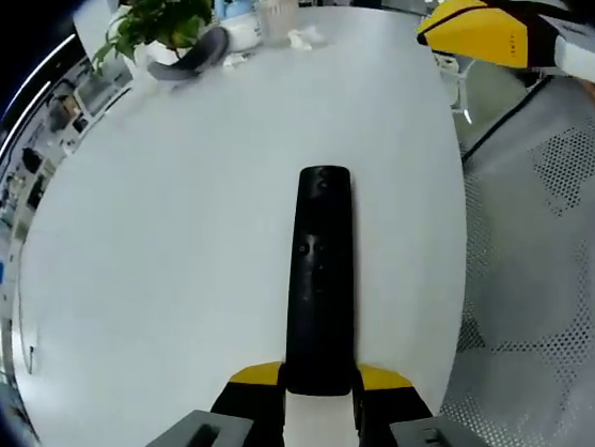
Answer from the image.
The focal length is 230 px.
### how much deeper in the frame is the white table seen at x=162, y=245 than the black remote seen at x=321, y=281
5.7 centimetres

### Give the depth of the surface at x=428, y=166 relative to the camera.
17.0 centimetres

### depth from camera for the surface at x=287, y=101
23.9 centimetres

### I'd like the distance from the camera to the surface at x=207, y=159.
21.0 centimetres

### The surface at x=486, y=321 — depth?
10.7 centimetres

### In terms of distance to the camera, which is greater: the surface at x=312, y=262 or the surface at x=404, y=176?
the surface at x=404, y=176

